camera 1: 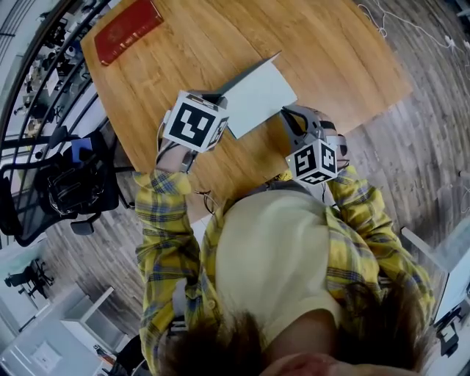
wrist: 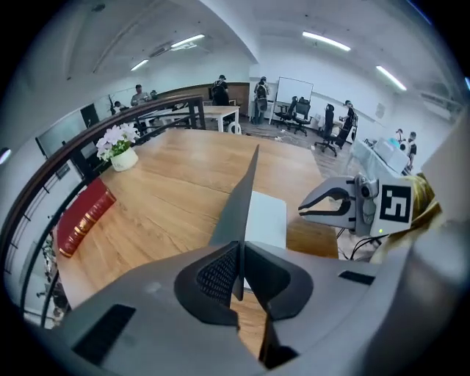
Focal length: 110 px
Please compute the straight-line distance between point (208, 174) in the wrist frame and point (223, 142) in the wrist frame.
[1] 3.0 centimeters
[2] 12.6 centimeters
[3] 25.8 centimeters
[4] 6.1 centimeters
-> [3]
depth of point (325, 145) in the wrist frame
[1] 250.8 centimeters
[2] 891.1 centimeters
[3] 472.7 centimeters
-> [1]
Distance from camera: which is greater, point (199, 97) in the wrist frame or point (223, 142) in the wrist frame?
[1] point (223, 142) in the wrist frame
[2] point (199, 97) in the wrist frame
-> [2]
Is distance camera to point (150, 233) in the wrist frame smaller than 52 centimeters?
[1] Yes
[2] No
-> [1]
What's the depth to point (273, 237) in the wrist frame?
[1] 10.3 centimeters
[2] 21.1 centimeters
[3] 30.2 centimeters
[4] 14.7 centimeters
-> [2]
